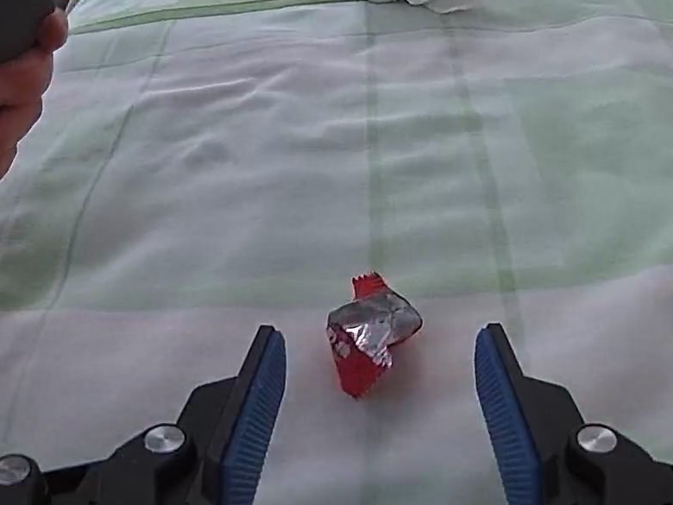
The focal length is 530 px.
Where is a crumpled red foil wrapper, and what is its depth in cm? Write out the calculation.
Location: (371, 334)
Endpoints: (335, 367), (396, 292)
Apparent size = sqrt((396 - 335)**2 + (367 - 292)**2) = 97 px
Real size ~ 2.9 cm
Distance = focal length * real size / apparent size = 530 * 2.9 / 97 = 15.8 cm
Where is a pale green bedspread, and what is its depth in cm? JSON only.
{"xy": [638, 179], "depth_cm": 19.6}
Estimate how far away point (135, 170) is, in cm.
22.5
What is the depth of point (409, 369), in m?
0.15
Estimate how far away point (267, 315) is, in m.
0.17
